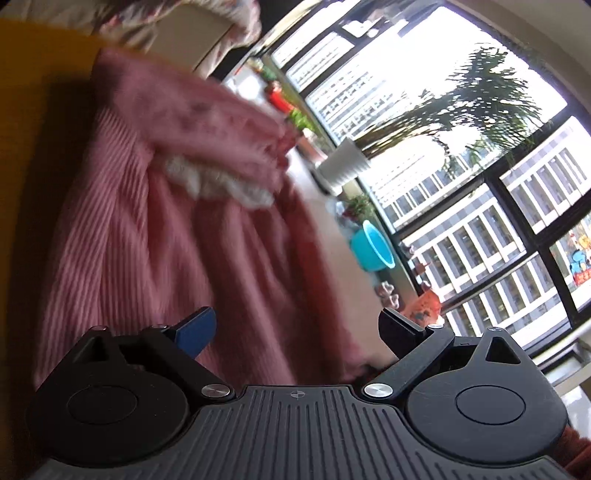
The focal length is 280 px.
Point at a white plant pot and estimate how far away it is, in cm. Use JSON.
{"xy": [342, 165], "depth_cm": 198.0}
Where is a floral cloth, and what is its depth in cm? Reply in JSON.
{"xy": [245, 17], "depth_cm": 64.1}
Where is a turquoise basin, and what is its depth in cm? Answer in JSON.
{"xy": [371, 248], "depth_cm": 176.9}
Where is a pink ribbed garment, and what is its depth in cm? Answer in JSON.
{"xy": [155, 235], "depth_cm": 15.7}
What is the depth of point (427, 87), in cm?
183.0
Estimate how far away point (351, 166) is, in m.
1.954
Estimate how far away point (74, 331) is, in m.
0.087
